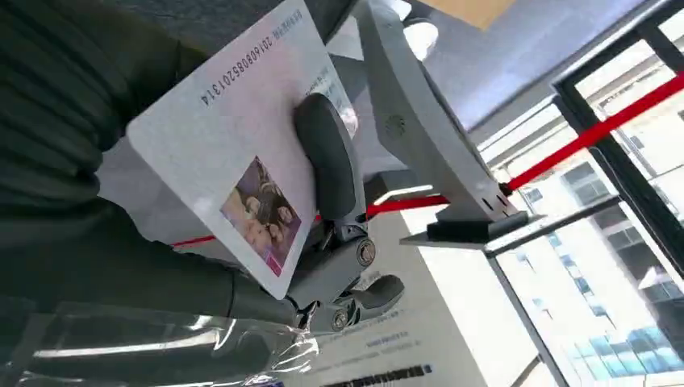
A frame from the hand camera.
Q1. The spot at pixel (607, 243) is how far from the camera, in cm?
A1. About 302 cm.

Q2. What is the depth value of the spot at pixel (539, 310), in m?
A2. 3.47 m or so.

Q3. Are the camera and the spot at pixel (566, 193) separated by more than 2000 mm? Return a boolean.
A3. true

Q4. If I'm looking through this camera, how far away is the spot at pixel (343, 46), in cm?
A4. It's 150 cm away.

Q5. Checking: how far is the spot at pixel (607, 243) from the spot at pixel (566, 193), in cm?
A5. Roughly 56 cm in a straight line.

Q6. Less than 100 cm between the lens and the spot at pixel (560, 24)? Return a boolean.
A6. false

